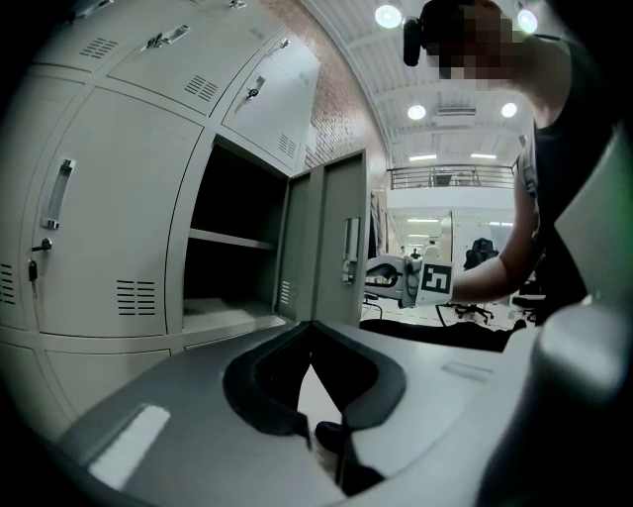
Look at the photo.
camera depth of the point at column 283, row 272 (inches): 15.9
the point at column 356, row 211/the point at column 299, row 184 farther from lens: point at column 299, row 184
the point at column 345, row 281 → the point at column 356, row 211 length (inches): 5.2
which farther the point at column 350, row 208 or the point at column 357, row 292: point at column 350, row 208
the point at column 281, row 208 or the point at column 345, row 281 nearer camera: point at column 345, row 281
est. distance the point at column 283, row 272 to the point at column 350, row 208 (inches): 9.7
